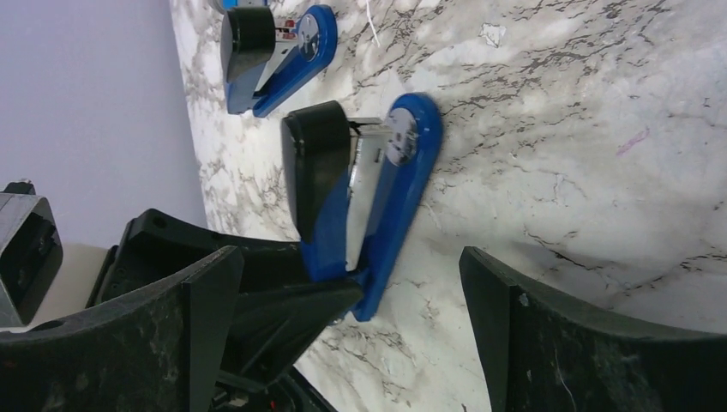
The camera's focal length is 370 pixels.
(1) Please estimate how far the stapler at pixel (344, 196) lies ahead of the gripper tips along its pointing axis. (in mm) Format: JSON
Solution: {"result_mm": 34}
